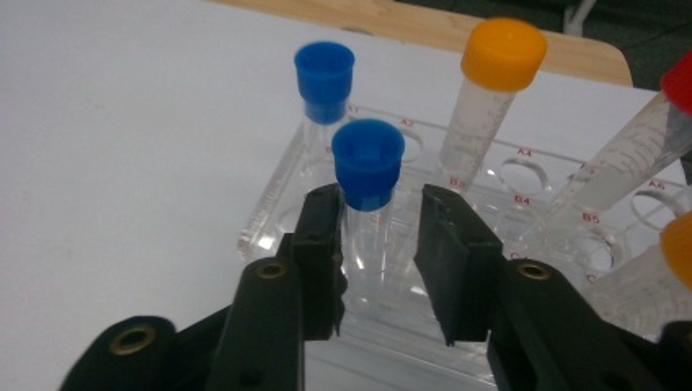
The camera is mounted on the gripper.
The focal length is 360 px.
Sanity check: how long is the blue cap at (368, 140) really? Best guess, 2.2 cm.
